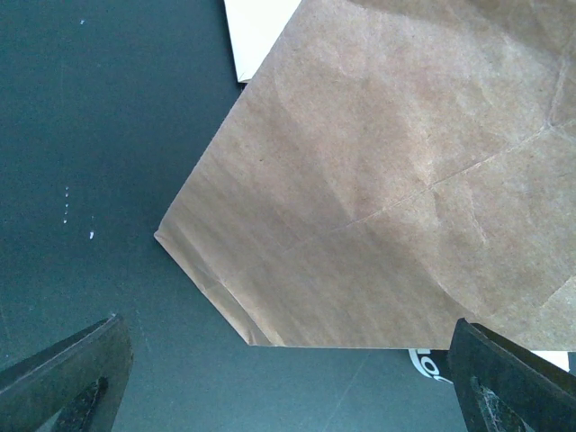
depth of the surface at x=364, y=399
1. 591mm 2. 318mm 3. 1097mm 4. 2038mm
2.
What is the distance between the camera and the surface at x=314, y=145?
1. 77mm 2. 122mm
2.
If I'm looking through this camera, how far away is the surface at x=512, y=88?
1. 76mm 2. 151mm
1.
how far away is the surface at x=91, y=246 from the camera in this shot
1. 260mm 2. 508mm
1.
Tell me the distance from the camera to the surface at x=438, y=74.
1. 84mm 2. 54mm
1.
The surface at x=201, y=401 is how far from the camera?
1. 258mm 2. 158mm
1.
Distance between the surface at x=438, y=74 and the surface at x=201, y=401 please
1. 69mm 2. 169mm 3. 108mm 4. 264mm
4.
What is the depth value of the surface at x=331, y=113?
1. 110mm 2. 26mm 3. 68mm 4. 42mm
1.
